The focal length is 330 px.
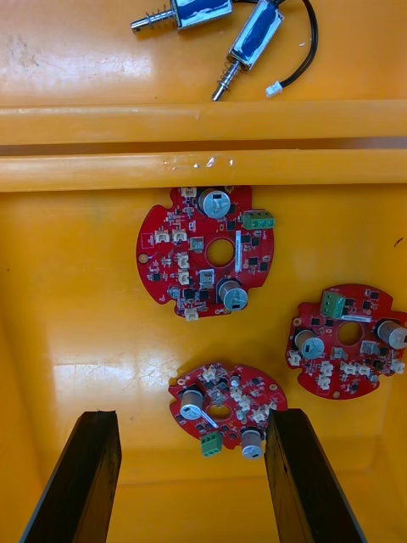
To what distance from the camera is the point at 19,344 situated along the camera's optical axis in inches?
9.66

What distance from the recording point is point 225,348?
0.828ft

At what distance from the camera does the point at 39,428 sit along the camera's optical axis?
27.4 centimetres

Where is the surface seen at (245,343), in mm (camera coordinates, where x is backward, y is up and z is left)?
(-252, -60, -38)

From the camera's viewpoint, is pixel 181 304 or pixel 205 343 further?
pixel 205 343

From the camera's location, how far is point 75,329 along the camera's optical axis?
0.795ft

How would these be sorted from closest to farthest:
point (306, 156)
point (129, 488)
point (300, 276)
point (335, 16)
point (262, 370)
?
point (306, 156) → point (335, 16) → point (300, 276) → point (262, 370) → point (129, 488)

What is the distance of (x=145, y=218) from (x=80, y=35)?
10.6 cm

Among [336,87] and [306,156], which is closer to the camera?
[306,156]

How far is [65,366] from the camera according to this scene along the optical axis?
253 millimetres

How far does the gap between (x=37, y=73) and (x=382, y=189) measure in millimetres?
223

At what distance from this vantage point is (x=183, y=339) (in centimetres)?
24.8

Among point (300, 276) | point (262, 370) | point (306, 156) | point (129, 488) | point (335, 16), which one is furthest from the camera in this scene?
point (129, 488)

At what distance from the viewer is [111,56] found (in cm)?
18.5

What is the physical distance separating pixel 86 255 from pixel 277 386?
168mm

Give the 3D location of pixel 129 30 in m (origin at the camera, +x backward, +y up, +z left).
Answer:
(-0.181, 0.128, 0.036)

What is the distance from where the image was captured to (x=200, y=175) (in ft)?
0.481

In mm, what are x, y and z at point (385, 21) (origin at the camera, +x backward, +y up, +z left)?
(-185, 135, -106)

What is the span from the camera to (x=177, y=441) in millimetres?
283

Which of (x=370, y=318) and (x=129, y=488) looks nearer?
(x=370, y=318)

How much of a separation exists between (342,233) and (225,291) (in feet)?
0.298

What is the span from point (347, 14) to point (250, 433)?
0.289 metres

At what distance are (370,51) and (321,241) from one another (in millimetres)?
114
